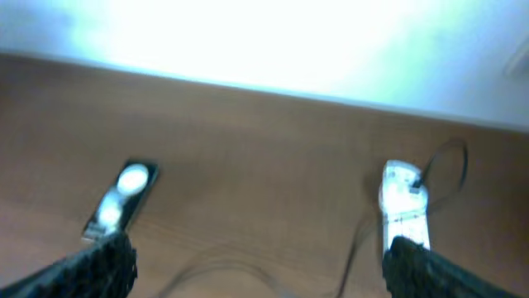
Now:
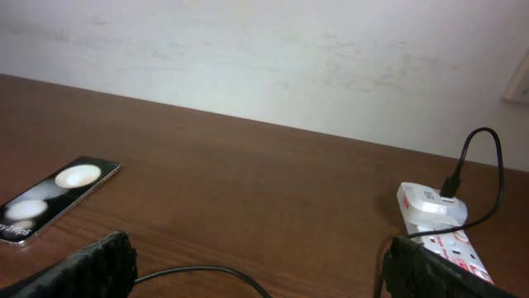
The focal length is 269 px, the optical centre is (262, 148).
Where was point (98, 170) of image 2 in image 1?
[145, 174]
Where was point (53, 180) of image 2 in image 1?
[116, 188]
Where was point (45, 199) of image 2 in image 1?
[117, 208]
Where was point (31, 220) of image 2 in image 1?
[116, 227]
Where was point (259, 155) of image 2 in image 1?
[269, 139]
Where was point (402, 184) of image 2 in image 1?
[387, 164]
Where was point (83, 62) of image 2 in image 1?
[95, 45]
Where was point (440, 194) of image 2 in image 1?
[410, 186]
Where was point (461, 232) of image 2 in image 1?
[422, 216]
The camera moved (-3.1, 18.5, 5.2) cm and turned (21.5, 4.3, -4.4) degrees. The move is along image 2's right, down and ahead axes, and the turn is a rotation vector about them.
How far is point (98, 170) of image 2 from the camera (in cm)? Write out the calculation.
In image 1: (145, 174)
Lens distortion: small
Without the rotation = (145, 174) rotated by (-21.5, -4.3, 4.4) degrees = (99, 277)
Disparity in y = 277 − 170 = 107 px
Pixels from centre = 277 − 148 = 129 px
Depth = (focal length × move down − pixels from centre × move ahead) ÷ disparity = (269 × 18.5 − 129 × 5.2) ÷ 107 = (4976.5 − 670.8) ÷ 107 = 4305.7 ÷ 107 = 40.2 cm
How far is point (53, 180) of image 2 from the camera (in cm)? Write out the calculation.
In image 1: (116, 188)
Lens distortion: small
Without the rotation = (116, 188) rotated by (-21.5, -4.3, 4.4) degrees = (59, 293)
Disparity in y = 293 − 180 = 113 px
Pixels from centre = 293 − 148 = 145 px
Depth = (focal length × move down − pixels from centre × move ahead) ÷ disparity = (269 × 18.5 − 145 × 5.2) ÷ 113 = (4976.5 − 754) ÷ 113 = 4222.5 ÷ 113 = 37.4 cm
